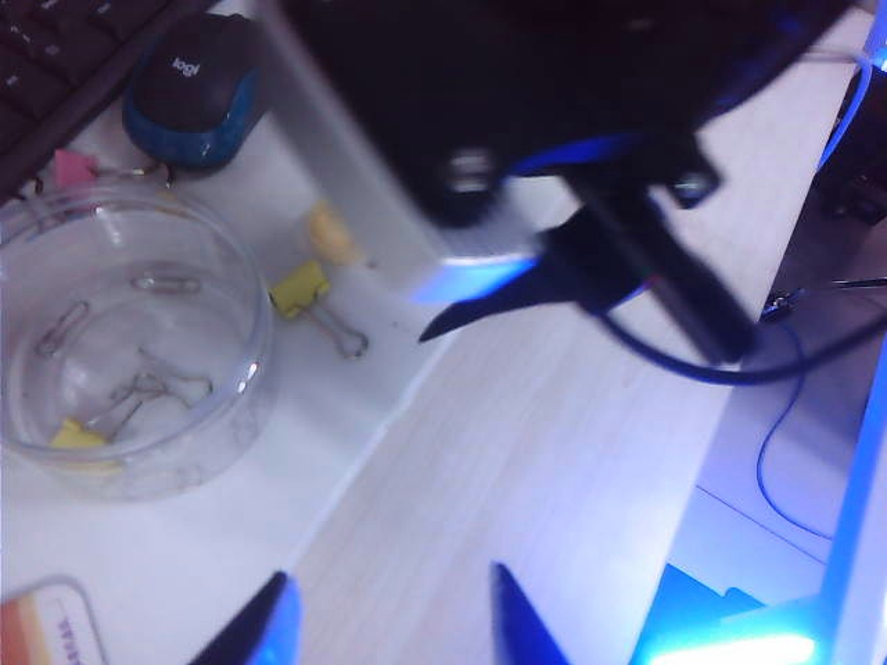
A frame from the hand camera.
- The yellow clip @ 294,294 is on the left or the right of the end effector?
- My answer: left.
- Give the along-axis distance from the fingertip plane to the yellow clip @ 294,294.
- The yellow clip @ 294,294 is 18.8 centimeters ahead.
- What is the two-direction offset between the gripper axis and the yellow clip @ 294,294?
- You'd move 6.4 centimeters to the left and 4.1 centimeters down.
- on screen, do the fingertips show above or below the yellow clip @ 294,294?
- In the photo, the fingertips are below the yellow clip @ 294,294.
